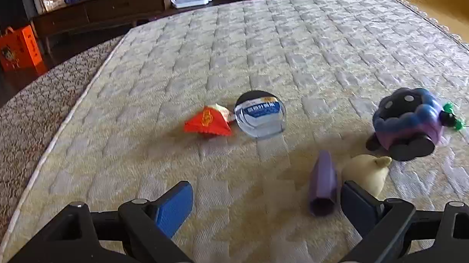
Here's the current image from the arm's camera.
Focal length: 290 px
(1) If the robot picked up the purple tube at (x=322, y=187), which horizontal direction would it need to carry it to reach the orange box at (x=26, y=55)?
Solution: left
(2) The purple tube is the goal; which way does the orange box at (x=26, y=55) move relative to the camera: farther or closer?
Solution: closer
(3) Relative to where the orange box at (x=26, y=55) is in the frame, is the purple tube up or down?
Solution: down
